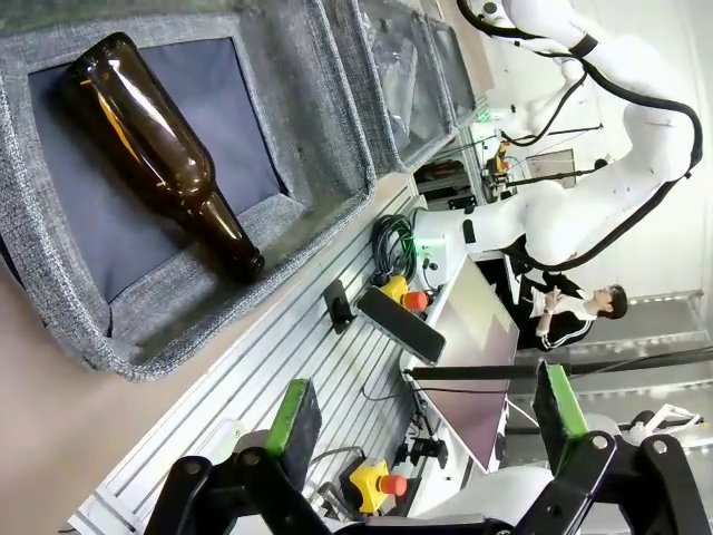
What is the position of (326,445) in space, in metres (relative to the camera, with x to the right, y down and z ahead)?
(-0.051, 0.286, 0.632)

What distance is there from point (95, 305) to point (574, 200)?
843 millimetres

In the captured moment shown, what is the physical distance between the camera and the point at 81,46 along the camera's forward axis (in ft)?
0.625

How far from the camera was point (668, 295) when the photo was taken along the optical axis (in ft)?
10.014

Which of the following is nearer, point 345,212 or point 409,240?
point 345,212

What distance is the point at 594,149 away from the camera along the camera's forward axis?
229.9 cm

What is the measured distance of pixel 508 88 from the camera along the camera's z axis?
2780mm

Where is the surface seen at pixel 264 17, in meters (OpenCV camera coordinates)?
(-0.086, -0.238, 0.316)

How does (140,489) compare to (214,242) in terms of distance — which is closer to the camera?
(214,242)

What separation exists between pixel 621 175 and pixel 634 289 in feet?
10.988

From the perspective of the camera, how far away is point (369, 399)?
2.523 feet

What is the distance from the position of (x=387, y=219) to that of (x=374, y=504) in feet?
1.915

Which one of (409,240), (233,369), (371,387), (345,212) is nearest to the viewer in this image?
(345,212)

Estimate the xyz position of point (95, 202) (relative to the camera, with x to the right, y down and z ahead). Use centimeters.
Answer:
(-16.3, -4.4, 21.2)

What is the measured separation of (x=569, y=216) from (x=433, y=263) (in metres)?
0.354

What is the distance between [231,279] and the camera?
0.954 ft

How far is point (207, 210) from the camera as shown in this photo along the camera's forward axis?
246 mm

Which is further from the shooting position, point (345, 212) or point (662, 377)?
point (662, 377)

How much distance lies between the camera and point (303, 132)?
0.365 meters

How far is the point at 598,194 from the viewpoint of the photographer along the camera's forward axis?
70.7 cm

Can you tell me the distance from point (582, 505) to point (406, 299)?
2.399 feet

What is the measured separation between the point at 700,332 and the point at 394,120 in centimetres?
355.6

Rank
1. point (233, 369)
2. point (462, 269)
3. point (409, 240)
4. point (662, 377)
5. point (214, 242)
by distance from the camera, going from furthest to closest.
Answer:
point (662, 377)
point (462, 269)
point (409, 240)
point (233, 369)
point (214, 242)
